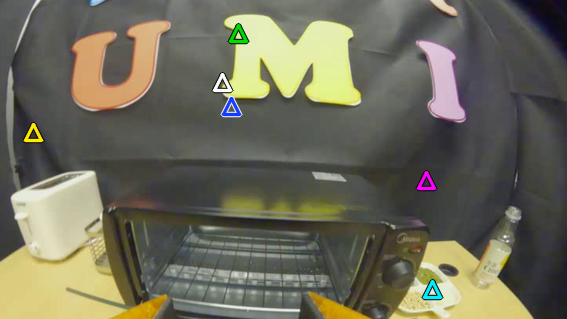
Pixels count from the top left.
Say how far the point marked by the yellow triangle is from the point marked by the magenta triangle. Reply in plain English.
About 1112 mm.
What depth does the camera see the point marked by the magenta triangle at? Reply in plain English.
Its depth is about 598 mm.
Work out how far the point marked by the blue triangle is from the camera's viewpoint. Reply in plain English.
525 mm or so.
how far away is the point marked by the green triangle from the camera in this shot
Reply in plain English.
The depth is 516 mm.
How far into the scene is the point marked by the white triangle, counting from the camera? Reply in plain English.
Roughly 519 mm.
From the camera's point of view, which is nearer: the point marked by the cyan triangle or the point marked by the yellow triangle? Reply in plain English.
The closer one is the point marked by the cyan triangle.
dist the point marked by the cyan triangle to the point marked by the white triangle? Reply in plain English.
Straight line: 613 mm.
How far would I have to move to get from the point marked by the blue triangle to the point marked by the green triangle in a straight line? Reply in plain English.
Just about 212 mm.
